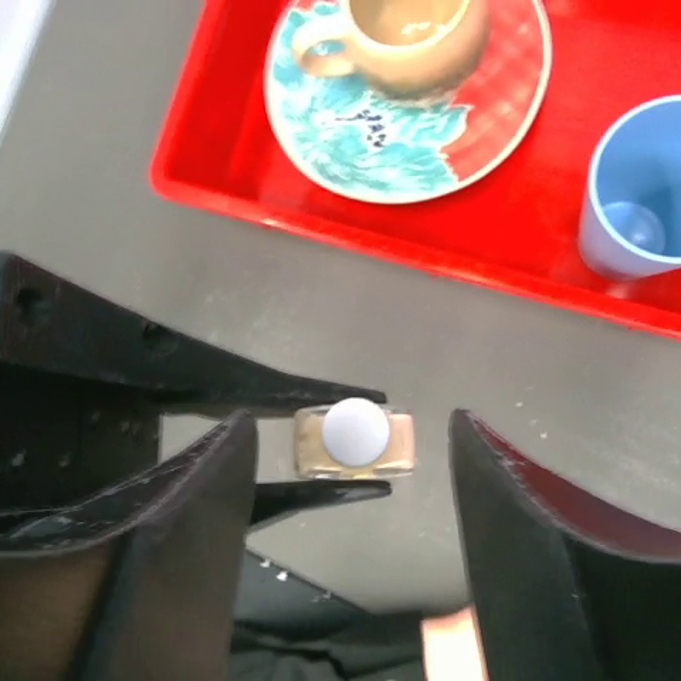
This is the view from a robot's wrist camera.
* **the tray seen at (x=501, y=234) z-depth:** 0.42 m
* **width across the small nail polish bottle seen at (x=353, y=439):** 0.02 m
* **the small nail polish bottle seen at (x=353, y=439) length:** 0.03 m
* **camera proximity the patterned plate seen at (x=375, y=149) vs the small nail polish bottle seen at (x=353, y=439):** the small nail polish bottle
